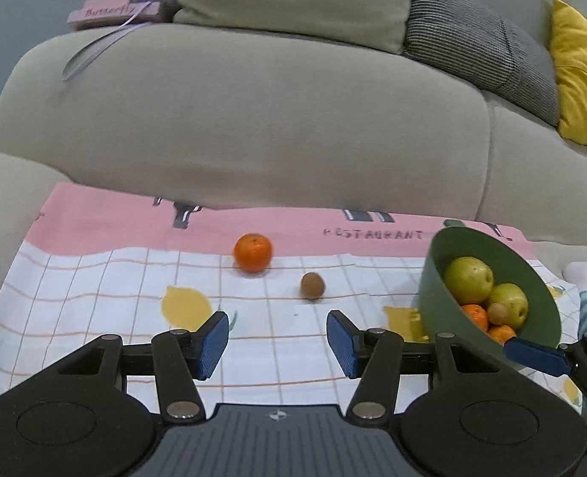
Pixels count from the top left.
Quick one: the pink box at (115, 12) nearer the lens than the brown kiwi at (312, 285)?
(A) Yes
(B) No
(B) No

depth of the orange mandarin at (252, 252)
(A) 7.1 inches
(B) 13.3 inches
(B) 13.3 inches

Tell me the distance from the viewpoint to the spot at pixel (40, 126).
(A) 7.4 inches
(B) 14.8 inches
(B) 14.8 inches

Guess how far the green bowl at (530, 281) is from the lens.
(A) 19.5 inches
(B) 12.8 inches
(B) 12.8 inches

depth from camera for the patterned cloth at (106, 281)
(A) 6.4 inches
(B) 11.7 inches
(B) 11.7 inches

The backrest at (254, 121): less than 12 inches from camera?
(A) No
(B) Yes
(A) No

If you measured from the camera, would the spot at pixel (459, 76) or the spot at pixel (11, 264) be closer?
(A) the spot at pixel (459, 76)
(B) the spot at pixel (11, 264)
(B) the spot at pixel (11, 264)

